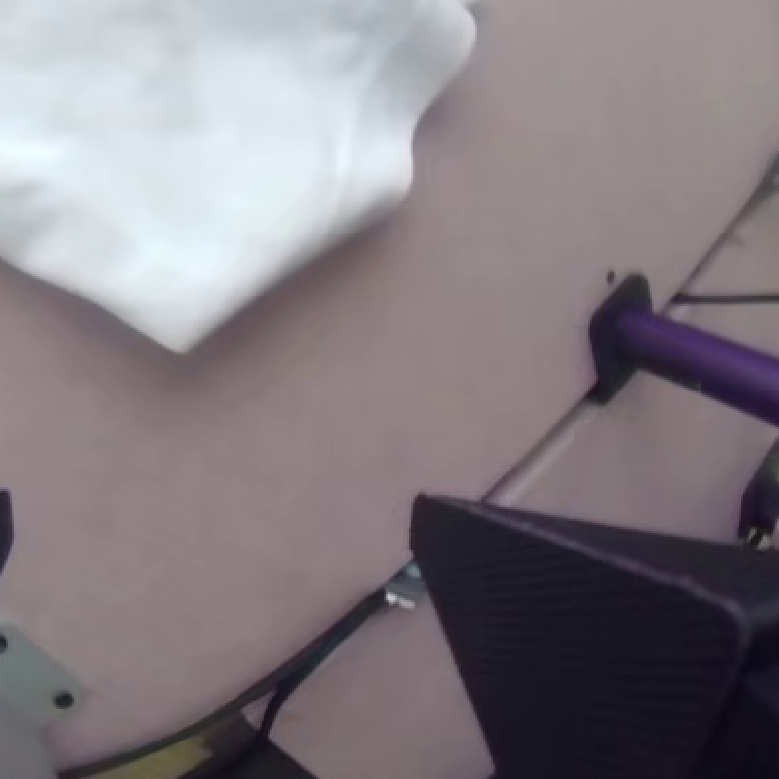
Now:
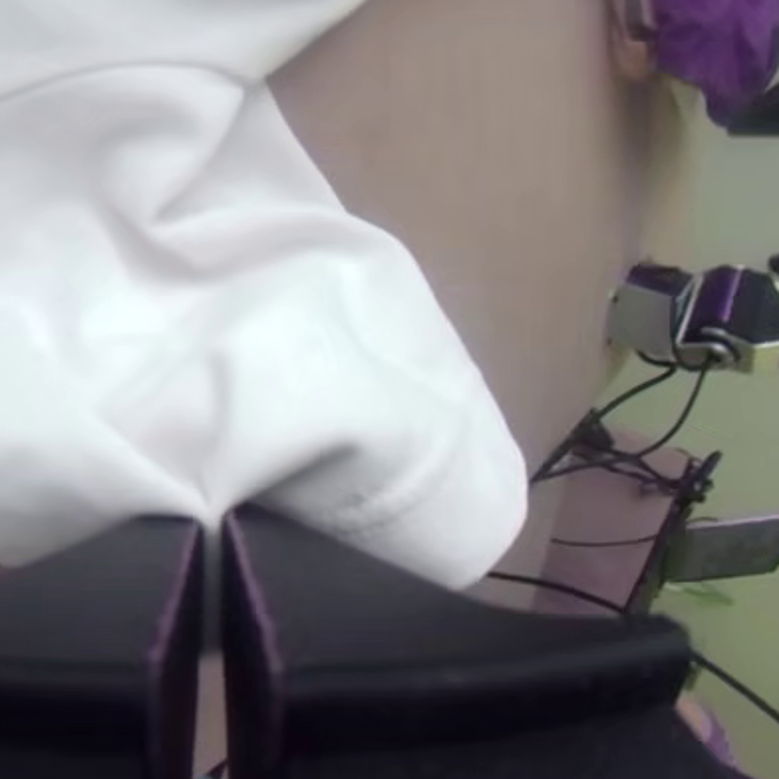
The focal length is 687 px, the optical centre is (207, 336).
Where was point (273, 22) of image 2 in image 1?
out of view
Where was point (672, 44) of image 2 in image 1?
out of view
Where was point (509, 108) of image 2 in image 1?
out of view
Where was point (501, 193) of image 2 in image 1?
out of view
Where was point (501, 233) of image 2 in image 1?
out of view
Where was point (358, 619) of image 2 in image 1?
on the gripper
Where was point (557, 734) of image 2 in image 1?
on the gripper
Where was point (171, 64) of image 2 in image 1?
out of view
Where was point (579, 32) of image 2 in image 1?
out of view
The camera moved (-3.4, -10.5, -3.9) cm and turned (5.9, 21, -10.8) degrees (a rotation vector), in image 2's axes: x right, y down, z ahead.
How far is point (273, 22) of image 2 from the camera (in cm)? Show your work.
Same point in image 1: out of view, so can't triangulate
Depth by eye: about 19.7 cm
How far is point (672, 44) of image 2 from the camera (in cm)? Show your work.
Same point in image 1: out of view, so can't triangulate
Depth by eye: about 33.9 cm
